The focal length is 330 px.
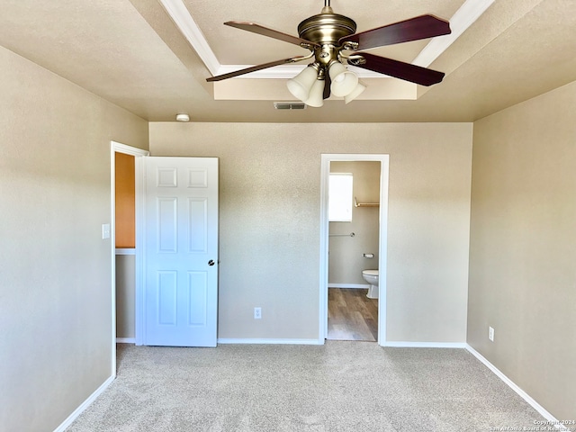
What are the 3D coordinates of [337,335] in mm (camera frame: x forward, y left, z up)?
(3699, -558, -1333)

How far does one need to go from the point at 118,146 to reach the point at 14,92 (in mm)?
1061

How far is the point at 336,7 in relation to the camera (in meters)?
1.72

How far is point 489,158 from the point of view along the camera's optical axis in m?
3.04

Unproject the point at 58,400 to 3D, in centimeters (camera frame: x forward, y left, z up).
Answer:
(214, 149, -119)

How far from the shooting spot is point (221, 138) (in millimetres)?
3428

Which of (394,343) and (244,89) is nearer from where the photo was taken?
(244,89)

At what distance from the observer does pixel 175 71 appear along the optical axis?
6.64 feet

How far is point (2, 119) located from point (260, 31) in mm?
1494

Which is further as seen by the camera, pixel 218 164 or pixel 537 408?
pixel 218 164

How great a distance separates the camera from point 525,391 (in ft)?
8.32

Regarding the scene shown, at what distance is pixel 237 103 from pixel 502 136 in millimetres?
2277

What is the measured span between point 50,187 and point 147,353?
1.94m

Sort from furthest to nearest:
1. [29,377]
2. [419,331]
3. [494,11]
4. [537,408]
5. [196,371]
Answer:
[419,331] > [196,371] > [537,408] > [29,377] > [494,11]

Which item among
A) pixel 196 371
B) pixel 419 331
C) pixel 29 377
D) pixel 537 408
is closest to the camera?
pixel 29 377

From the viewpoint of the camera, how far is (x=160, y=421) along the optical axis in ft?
7.38

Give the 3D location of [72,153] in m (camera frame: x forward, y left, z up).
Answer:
(2.23, 1.46, 0.42)

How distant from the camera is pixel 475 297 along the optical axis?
3244 mm

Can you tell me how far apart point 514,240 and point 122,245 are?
373cm

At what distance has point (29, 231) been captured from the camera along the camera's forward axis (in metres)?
1.89

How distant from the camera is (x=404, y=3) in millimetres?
1679

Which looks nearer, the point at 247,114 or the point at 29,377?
the point at 29,377

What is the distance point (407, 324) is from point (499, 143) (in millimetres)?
1948
